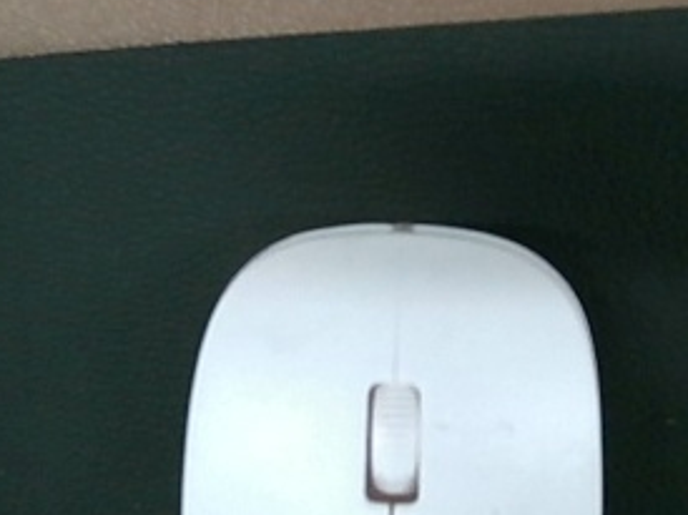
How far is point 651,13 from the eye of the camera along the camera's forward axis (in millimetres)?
143

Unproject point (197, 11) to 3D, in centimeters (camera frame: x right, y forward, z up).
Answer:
(-2.2, 15.6, 3.8)

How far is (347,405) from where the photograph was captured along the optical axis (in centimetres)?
12.6

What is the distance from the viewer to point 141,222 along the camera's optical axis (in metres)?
0.163

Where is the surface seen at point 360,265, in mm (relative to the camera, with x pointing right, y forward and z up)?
(2, 129, -1)

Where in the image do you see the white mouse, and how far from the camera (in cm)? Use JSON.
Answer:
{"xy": [390, 405], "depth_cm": 12.6}

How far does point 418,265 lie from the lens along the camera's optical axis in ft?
0.421

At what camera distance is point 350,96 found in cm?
15.3

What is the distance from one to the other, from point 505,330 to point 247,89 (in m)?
0.059

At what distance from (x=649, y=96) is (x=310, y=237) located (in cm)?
5.7

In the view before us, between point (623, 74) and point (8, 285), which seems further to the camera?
point (8, 285)

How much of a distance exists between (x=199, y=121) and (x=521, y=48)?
5.2cm

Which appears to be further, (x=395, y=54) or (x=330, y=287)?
(x=395, y=54)

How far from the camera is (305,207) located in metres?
0.157

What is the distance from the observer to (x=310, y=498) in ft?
0.413

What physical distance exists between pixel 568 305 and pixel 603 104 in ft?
0.121

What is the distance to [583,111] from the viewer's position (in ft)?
0.484
